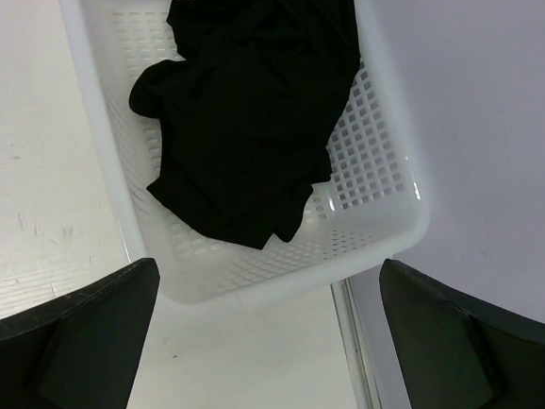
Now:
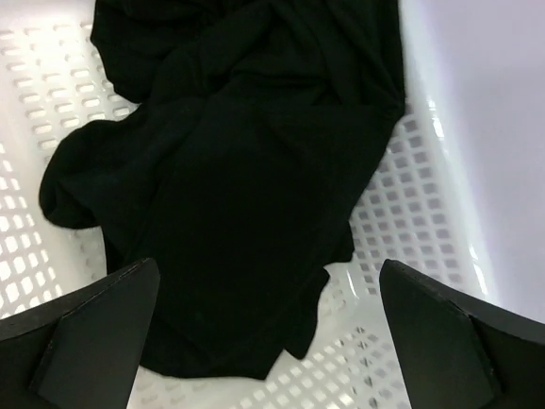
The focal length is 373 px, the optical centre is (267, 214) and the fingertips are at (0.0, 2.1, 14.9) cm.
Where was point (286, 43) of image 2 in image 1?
[284, 21]
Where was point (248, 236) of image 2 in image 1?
[254, 130]
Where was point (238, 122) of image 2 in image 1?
[252, 60]
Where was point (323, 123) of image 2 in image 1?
[304, 64]
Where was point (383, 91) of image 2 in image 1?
[342, 48]
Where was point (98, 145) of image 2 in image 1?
[166, 74]
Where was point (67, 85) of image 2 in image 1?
[149, 46]
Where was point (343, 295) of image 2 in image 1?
[324, 210]
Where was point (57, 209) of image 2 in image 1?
[139, 101]
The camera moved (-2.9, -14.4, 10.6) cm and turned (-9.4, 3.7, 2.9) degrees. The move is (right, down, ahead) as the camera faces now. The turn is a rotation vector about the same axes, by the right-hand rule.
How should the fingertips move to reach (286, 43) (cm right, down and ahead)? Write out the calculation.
Same point in image 1: (284, 21)
Lens distortion: small
Corrected for the turn = (284, 21) rotated by (9.4, -3.7, -2.9) degrees = (248, -65)
Disparity in y = -65 - 43 = -108 px
Pixels from centre = -65 - 214 = -279 px
Depth = (focal length * move down - pixels from centre * move ahead) / disparity = (373 * (-14.4) - (-279) * 10.6) / (-108) = (-5371.2 - (-2957.4)) / (-108) = -2413.8 / (-108) = 22.4 cm
Right of the camera = (x - centre x) * depth / focal length = (286 - 267) * 22.4 / 373 = 1.1 cm
Down from the camera = (y - centre y) * depth / focal length = (43 - 214) * 22.4 / 373 = -10.3 cm
Offset = (right, down, depth) - fingertips = (1.1, -10.3, 22.4) - (0.0, 2.1, 14.9) = (1.1, -12.4, 7.5) cm
If I closed now, would that point be between the fingertips? no
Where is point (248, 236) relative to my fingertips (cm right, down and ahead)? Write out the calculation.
Same point in image 1: (254, 130)
Lens distortion: small
Corrected for the turn = (254, 130) rotated by (9.4, -3.7, -2.9) degrees = (222, 63)
Disparity in y = 63 - 236 = -173 px
Pixels from centre = 63 - 214 = -151 px
Depth = (focal length * move down - pixels from centre * move ahead) / disparity = (373 * (-14.4) - (-151) * 10.6) / (-173) = (-5371.2 - (-1600.6)) / (-173) = -3770.6 / (-173) = 21.8 cm
Right of the camera = (x - centre x) * depth / focal length = (248 - 267) * 21.8 / 373 = -1.1 cm
Down from the camera = (y - centre y) * depth / focal length = (236 - 214) * 21.8 / 373 = 1.3 cm
Offset = (right, down, depth) - fingertips = (-1.1, 1.3, 21.8) - (0.0, 2.1, 14.9) = (-1.1, -0.8, 6.9) cm
If I closed now, would that point be between the fingertips? no
